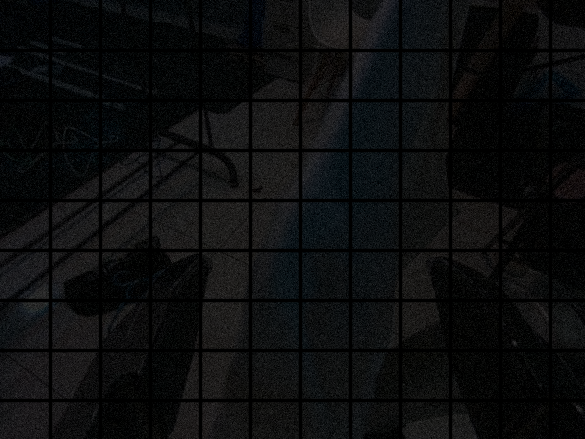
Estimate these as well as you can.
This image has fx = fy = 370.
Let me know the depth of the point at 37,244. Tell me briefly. Somewhere near 1102 millimetres.
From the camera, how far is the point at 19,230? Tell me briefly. 1124 millimetres or so.
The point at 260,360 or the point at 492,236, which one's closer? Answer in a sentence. Pretty sure it's the point at 260,360.
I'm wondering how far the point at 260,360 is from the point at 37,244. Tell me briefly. roughly 1269 millimetres
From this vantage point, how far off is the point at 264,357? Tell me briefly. Approximately 97 millimetres.
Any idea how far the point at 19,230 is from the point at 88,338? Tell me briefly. roughly 471 millimetres
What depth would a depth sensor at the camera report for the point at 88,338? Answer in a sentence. It's roughly 918 millimetres from the lens.
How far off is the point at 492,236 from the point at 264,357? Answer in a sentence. I get 1344 millimetres.
